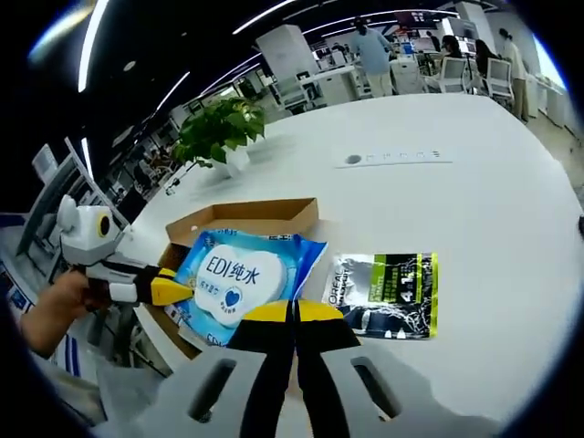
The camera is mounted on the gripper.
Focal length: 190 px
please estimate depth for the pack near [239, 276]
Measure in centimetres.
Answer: 15.4
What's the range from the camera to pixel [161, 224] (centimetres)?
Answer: 76.6
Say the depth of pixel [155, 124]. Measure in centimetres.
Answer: 456.2
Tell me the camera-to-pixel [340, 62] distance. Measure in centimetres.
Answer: 368.1
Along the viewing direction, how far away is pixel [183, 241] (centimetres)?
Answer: 35.9
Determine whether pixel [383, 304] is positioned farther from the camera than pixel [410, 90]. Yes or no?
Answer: No
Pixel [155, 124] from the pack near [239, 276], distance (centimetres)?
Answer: 694.2
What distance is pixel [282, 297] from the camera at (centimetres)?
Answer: 13.2
